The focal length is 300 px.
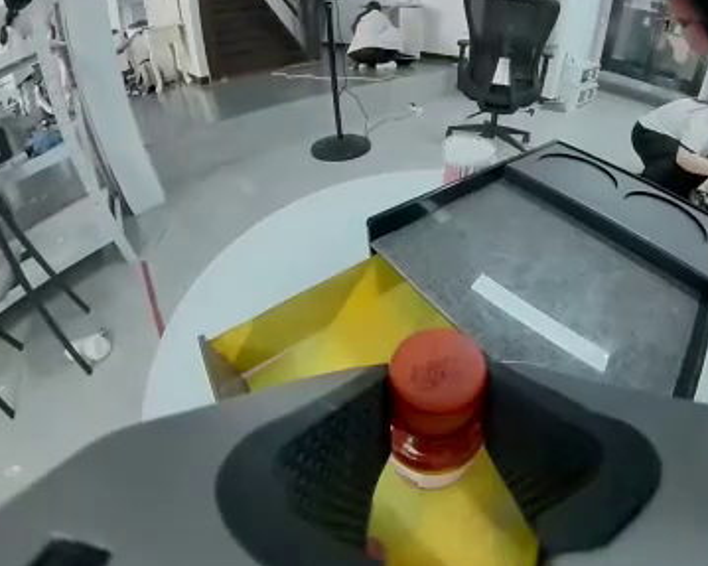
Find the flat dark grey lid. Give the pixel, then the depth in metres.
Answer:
[580, 271], 0.162 metres

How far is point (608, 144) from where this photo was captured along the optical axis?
1.821 metres

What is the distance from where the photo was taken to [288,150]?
82.97 inches

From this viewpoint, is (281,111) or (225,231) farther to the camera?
(281,111)

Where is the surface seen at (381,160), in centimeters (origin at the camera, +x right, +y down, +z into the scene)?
(16.0, -81.3, 188.7)

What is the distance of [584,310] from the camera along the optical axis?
14.5 cm

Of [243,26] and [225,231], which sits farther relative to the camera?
[243,26]

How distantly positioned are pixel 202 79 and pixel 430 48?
3.006 metres

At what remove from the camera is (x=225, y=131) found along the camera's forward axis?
190.4 cm

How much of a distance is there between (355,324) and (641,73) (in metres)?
6.013

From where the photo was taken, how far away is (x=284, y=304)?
0.202m

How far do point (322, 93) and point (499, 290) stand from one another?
2547mm

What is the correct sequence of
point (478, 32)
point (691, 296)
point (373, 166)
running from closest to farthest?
point (691, 296), point (478, 32), point (373, 166)

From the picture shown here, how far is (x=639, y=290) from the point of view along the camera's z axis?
14.0 centimetres

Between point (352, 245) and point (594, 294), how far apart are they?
0.730ft

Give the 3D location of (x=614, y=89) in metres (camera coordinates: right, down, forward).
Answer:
(4.050, -2.993, 2.865)

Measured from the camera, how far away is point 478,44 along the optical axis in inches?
48.43

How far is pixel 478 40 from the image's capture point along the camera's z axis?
1209mm
